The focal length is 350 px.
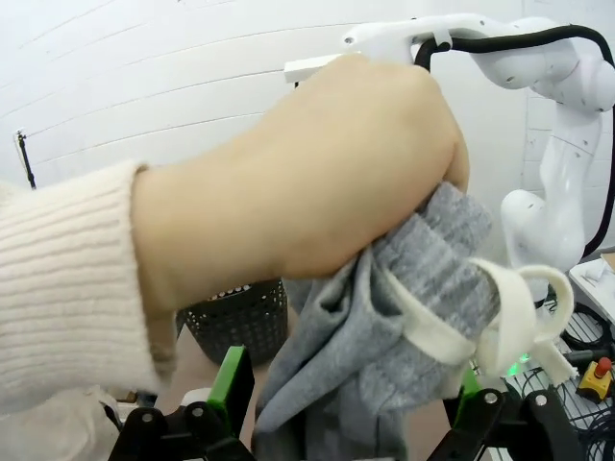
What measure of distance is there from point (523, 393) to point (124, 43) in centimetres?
202.5

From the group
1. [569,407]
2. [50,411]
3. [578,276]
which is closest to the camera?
[50,411]

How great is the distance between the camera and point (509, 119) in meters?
1.528

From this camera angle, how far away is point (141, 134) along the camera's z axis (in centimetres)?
155.5

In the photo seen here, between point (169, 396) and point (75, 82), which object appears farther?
point (75, 82)

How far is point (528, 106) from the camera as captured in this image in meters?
1.494

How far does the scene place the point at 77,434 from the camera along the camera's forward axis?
1.344 ft

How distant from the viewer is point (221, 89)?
148.1cm

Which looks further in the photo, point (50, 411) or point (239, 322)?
point (239, 322)

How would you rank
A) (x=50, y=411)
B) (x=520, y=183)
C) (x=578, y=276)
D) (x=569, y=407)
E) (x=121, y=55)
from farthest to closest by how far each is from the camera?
(x=520, y=183)
(x=121, y=55)
(x=578, y=276)
(x=569, y=407)
(x=50, y=411)

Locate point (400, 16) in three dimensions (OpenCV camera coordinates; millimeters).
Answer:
(437, -1015, 1353)

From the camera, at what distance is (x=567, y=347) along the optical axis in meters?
0.687

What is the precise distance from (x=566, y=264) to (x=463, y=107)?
1229 millimetres

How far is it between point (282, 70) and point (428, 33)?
122.3cm

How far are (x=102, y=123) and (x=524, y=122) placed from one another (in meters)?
2.217

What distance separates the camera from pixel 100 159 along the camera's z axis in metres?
1.610

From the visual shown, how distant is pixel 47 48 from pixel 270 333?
6.265 feet

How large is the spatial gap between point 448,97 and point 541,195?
0.852 meters

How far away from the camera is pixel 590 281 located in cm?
81.8

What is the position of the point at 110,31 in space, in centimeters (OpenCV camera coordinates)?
(-96.8, -100.7, 131.0)

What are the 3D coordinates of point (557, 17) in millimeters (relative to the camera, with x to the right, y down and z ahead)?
(1414, -1222, 1289)

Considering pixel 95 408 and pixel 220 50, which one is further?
pixel 220 50

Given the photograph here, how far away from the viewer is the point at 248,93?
1492 millimetres
